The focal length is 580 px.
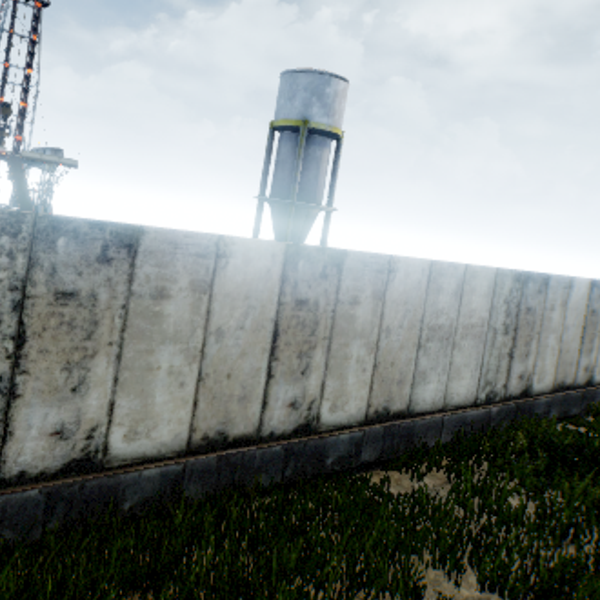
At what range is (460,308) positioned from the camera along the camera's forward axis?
12042mm

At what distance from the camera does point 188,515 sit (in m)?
7.23

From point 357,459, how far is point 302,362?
239 cm

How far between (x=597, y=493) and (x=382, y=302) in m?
4.80

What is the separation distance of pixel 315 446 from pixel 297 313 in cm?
227

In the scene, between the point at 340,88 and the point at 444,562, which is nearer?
the point at 444,562

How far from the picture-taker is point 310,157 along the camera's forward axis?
33078 millimetres

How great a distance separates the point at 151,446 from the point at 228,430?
122 centimetres

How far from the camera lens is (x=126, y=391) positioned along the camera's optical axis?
7054mm

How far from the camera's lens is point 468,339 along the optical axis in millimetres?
12460

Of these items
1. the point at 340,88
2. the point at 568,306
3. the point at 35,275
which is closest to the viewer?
the point at 35,275

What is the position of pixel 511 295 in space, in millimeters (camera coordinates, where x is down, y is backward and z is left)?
(-205, -13418, -4531)

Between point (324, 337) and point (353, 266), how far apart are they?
122 centimetres

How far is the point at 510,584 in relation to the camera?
25.8 feet

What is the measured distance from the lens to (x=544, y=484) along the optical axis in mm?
11335

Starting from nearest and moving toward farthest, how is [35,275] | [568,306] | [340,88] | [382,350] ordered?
[35,275] < [382,350] < [568,306] < [340,88]

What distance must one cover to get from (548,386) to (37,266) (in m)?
13.3

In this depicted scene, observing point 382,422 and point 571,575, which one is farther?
point 382,422

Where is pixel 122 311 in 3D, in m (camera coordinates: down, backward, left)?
(0.12, -6.76, 2.11)

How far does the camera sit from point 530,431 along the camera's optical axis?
43.0ft

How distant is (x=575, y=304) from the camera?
15867 mm

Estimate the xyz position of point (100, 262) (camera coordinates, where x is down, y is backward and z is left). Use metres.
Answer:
(-0.44, -6.42, 2.28)

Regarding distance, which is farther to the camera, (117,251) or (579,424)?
(579,424)
